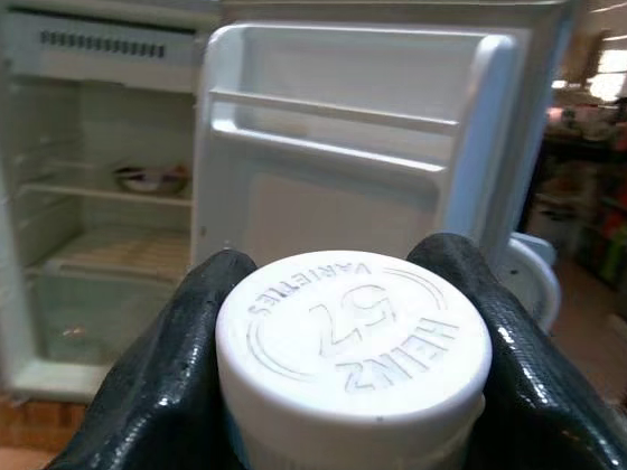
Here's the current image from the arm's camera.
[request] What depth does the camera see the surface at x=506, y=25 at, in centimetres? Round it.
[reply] 47 centimeters.
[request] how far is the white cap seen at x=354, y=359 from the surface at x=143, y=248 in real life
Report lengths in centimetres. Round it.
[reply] 98 centimeters.
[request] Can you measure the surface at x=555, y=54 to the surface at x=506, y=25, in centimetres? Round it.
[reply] 6 centimeters.
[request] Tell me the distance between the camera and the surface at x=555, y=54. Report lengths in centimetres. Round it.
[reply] 44 centimeters.
